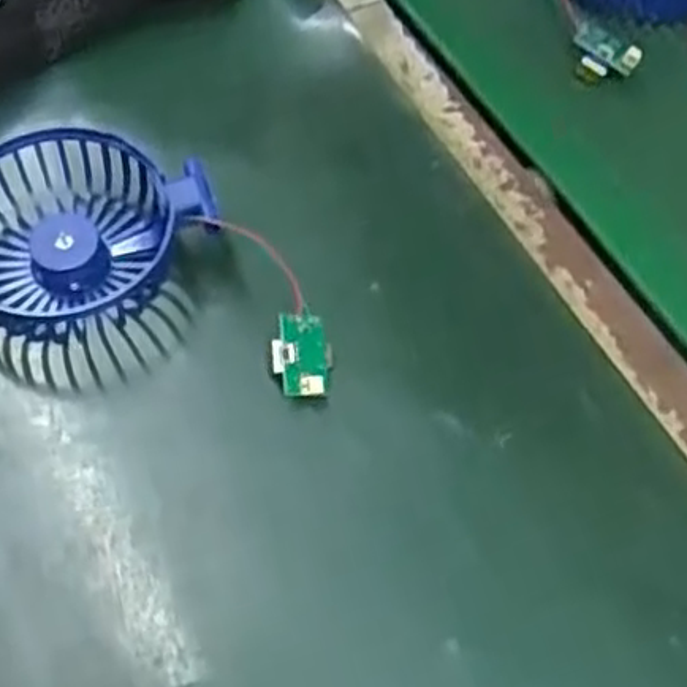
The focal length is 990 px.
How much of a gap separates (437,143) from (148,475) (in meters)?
0.20

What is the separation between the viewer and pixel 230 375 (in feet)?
1.25

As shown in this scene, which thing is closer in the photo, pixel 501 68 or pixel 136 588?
pixel 136 588

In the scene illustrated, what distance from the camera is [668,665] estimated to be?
333 millimetres

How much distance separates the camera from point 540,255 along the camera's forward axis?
16.62 inches

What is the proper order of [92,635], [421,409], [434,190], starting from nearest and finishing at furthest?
1. [92,635]
2. [421,409]
3. [434,190]

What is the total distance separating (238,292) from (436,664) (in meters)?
0.16

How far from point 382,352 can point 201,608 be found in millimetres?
123

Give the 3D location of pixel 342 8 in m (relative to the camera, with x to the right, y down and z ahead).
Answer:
(-0.001, -0.154, 0.471)

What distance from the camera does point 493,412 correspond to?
37.9 cm

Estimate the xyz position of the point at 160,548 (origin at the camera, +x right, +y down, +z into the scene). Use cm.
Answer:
(-6.6, 7.3, 34.5)

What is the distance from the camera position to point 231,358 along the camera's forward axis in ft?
1.26

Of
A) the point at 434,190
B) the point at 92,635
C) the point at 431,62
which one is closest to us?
the point at 92,635

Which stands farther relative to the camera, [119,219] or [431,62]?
[431,62]

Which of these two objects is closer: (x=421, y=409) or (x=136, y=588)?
(x=136, y=588)

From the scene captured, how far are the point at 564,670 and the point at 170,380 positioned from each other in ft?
0.59

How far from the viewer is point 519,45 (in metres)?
0.51

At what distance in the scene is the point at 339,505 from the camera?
1.176ft

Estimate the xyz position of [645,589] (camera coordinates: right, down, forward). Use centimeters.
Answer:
(10.5, 8.6, 34.6)

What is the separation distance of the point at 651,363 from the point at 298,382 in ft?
0.46

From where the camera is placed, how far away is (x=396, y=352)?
0.39 m

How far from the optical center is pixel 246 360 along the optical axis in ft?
1.25

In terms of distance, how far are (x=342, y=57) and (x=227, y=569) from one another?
9.61 inches
